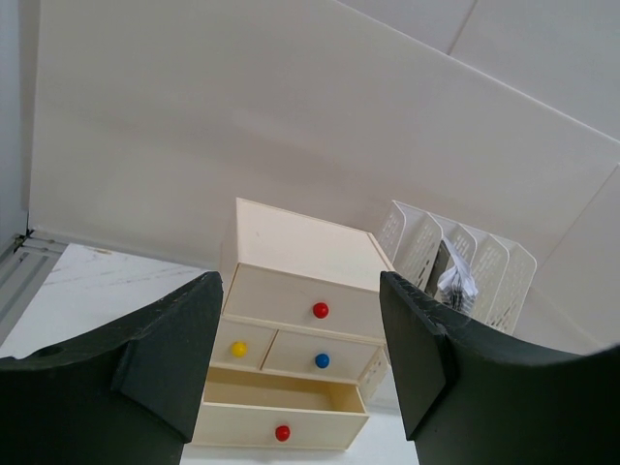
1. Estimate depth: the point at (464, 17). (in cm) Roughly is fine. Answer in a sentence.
The point at (464, 17) has a depth from the camera of 66 centimetres.
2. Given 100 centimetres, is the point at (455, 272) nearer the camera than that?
Yep.
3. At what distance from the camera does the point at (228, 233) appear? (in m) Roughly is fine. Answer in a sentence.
The point at (228, 233) is at a depth of 0.51 metres.
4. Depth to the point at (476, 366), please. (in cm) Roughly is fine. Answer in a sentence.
From the viewpoint of this photo, the point at (476, 366) is 6 centimetres away.
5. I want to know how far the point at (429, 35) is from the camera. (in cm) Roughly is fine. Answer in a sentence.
The distance from the camera to the point at (429, 35) is 67 centimetres.
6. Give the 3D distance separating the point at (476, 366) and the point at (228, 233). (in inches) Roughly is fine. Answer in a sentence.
As the crow flies, the point at (476, 366) to the point at (228, 233) is 19 inches.
